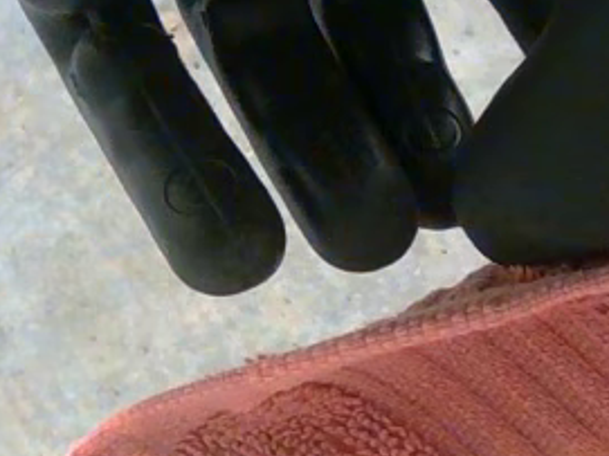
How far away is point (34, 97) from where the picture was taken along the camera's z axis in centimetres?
64.2

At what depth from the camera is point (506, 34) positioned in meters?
0.618

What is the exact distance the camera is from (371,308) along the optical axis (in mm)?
618

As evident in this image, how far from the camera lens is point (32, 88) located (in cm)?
64.2

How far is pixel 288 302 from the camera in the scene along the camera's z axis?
62.2 cm
